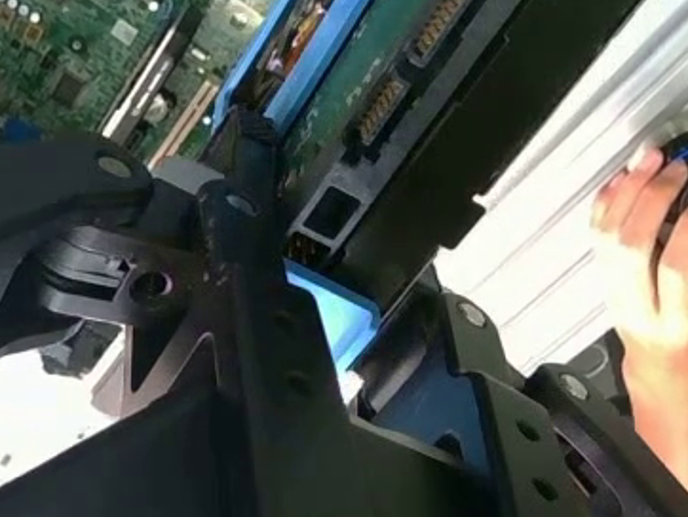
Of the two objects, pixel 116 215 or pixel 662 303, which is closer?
pixel 116 215

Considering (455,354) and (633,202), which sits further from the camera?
(633,202)

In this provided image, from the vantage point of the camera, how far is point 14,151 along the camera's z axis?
0.096 metres

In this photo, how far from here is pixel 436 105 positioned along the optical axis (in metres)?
0.118

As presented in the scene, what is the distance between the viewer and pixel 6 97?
0.446 meters

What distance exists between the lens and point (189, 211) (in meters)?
0.118

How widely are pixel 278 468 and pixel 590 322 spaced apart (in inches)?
20.82

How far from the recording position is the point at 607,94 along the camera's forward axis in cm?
46.7

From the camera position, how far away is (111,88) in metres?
0.444

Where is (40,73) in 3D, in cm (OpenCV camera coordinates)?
(-18.4, -11.2, 43.8)

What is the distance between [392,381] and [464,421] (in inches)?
1.12

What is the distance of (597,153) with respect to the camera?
48.9 centimetres

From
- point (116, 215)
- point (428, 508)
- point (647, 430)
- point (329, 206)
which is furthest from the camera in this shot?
point (647, 430)

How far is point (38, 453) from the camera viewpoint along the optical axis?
2.177 feet

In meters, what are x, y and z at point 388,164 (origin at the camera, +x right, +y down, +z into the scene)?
(0.007, -0.015, 0.123)

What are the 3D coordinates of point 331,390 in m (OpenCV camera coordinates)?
(-0.001, 0.014, 0.084)

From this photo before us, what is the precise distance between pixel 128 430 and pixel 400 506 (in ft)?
0.098

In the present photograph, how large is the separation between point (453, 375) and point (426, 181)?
0.031 meters

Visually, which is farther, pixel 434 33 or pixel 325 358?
pixel 434 33

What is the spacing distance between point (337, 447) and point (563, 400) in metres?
0.055

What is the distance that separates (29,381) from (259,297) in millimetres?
588

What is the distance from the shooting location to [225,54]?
1.422ft

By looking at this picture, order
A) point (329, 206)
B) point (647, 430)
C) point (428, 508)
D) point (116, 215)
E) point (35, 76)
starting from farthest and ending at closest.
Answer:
1. point (647, 430)
2. point (35, 76)
3. point (329, 206)
4. point (116, 215)
5. point (428, 508)
